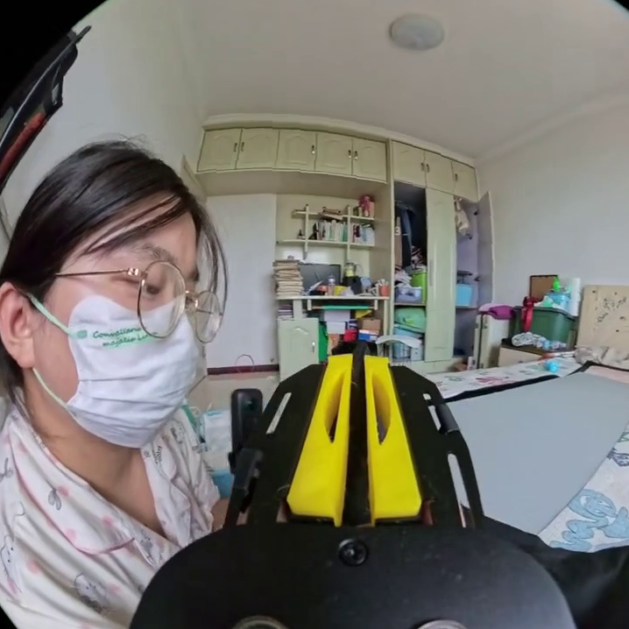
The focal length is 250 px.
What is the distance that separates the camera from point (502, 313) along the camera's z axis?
354.1cm

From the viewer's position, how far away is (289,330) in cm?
451.3

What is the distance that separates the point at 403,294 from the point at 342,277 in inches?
52.56

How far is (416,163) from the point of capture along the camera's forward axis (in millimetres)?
4522

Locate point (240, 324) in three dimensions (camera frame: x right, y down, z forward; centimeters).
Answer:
(-164.8, 18.6, 545.7)

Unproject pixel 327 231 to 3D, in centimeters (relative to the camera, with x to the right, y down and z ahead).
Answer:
(23.7, -179.0, 528.9)

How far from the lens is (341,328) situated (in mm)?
5001

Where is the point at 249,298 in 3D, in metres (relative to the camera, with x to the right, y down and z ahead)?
(-1.436, -0.380, 5.453)

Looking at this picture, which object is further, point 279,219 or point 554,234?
point 279,219

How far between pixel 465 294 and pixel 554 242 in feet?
7.565

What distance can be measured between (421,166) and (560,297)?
372.2 cm

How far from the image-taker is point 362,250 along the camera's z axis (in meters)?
5.467

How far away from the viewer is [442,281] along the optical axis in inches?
183.80

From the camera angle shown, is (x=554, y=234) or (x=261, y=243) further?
(x=261, y=243)

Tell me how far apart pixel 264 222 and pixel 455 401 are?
5.344 metres

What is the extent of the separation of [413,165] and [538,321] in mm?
3868

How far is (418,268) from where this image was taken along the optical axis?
4.809 metres

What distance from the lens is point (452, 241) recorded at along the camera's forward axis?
4.657 metres

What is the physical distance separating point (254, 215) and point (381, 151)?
3.034 metres

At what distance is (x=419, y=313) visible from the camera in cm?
472.7
